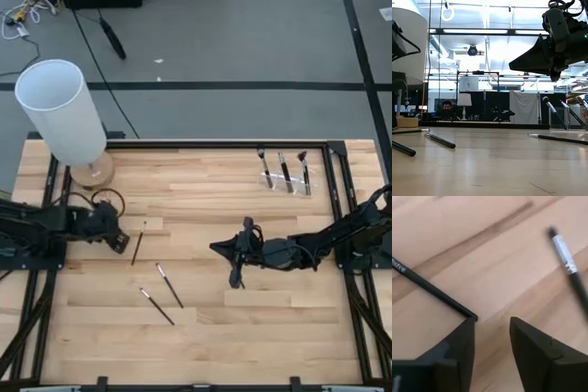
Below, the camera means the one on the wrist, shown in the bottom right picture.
- fingertip-to-brush handle at <402, 272> lateral offset: 0.059 m left
- the brush handle at <402, 272> offset from the fingertips along pointing direction: 0.016 m
- the brush handle at <402, 272> height off gripper centerline, wrist view: 0.030 m up
